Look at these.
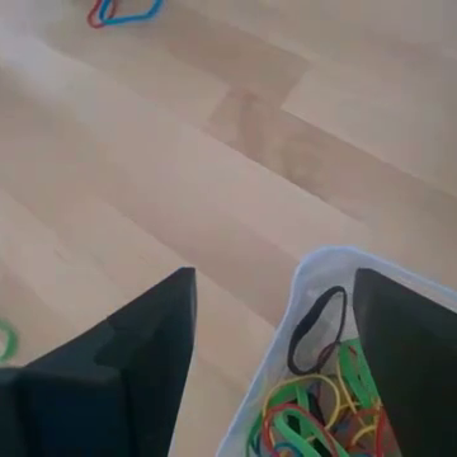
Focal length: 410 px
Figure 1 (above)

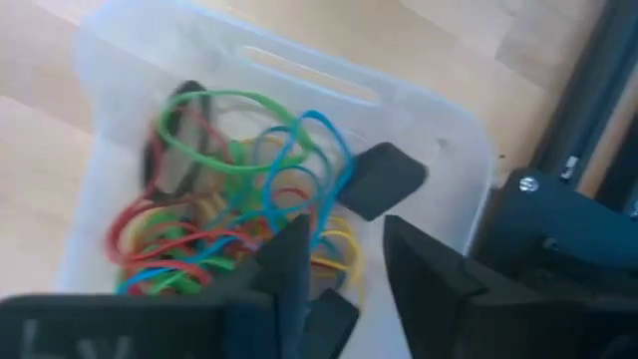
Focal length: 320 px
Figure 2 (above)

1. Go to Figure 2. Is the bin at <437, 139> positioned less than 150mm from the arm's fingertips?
yes
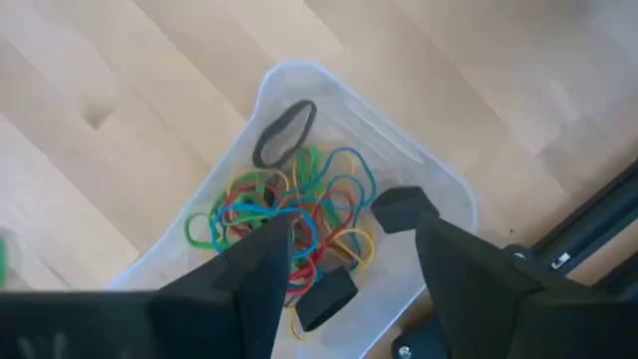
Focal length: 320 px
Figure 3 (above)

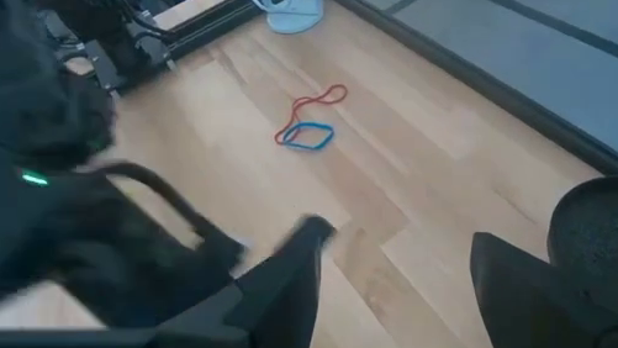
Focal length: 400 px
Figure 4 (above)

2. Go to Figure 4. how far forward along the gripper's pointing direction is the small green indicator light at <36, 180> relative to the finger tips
approximately 41mm
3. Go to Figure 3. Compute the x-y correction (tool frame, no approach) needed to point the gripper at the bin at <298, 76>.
left by 25mm / up by 41mm
